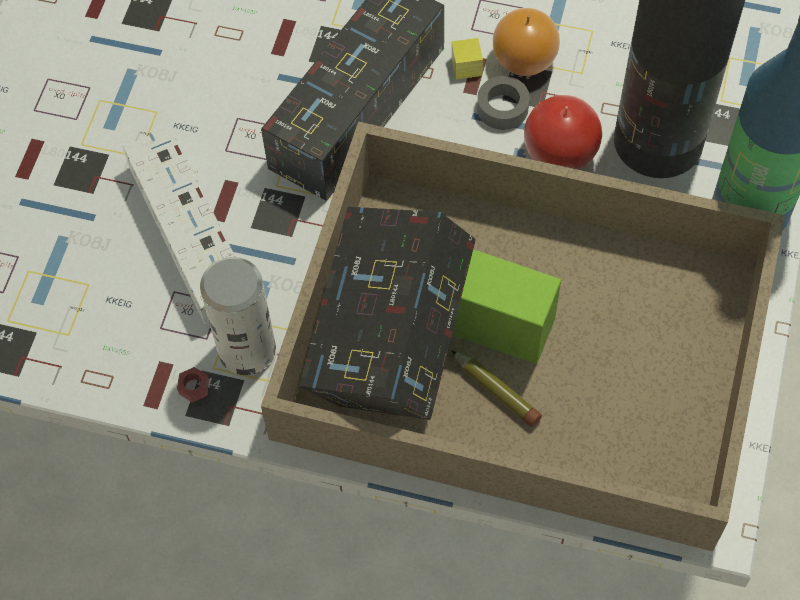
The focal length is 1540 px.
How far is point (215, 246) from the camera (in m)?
1.427
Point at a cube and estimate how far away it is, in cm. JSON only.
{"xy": [467, 58], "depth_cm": 153.4}
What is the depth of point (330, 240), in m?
1.389
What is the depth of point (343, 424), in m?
1.303
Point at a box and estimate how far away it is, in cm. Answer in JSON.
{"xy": [388, 311], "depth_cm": 129.5}
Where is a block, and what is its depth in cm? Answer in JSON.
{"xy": [507, 307], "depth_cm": 134.4}
